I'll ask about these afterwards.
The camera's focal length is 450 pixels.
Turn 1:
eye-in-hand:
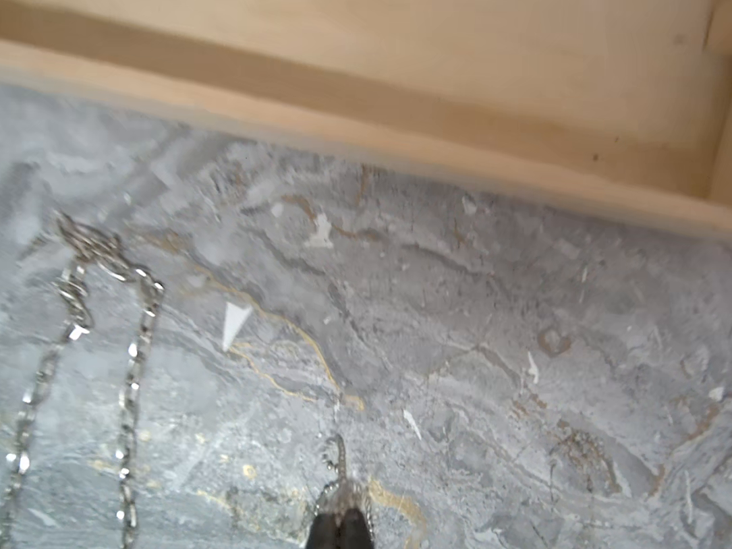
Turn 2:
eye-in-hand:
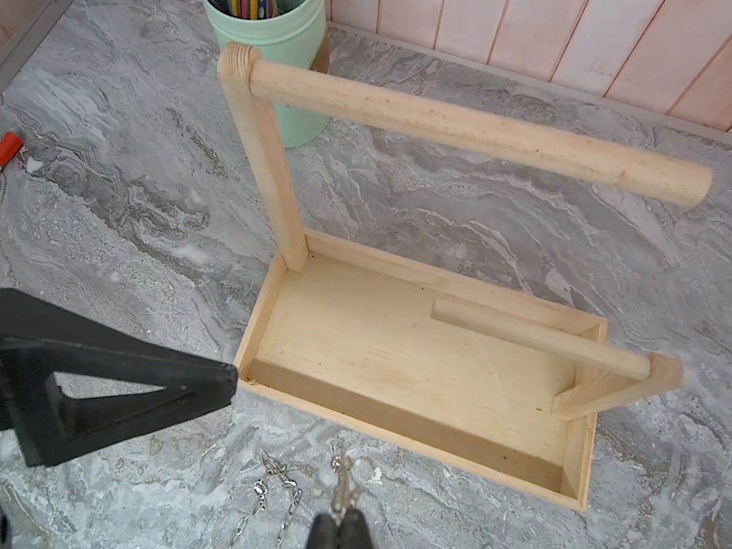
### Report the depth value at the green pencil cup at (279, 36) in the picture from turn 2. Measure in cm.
about 38.5 centimeters

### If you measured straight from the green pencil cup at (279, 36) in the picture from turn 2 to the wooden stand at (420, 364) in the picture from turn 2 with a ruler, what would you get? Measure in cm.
about 29.9 centimeters

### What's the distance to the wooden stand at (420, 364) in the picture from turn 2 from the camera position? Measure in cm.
about 42.9 centimeters

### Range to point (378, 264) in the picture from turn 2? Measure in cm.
about 44.6 centimeters

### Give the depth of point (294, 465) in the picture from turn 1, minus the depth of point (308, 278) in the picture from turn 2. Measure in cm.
-27.0 centimeters

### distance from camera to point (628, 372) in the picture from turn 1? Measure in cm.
about 19.7 centimeters

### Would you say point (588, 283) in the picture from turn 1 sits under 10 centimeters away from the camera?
nope

